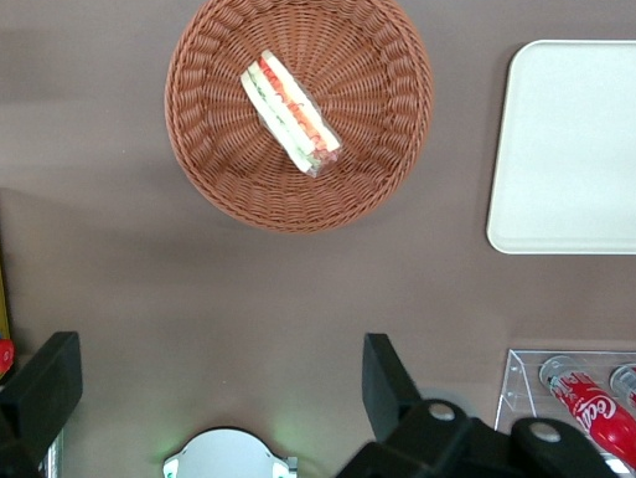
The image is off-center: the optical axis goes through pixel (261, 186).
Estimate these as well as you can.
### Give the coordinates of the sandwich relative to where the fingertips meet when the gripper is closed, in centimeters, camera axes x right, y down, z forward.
(4.1, -12.6, 33.3)

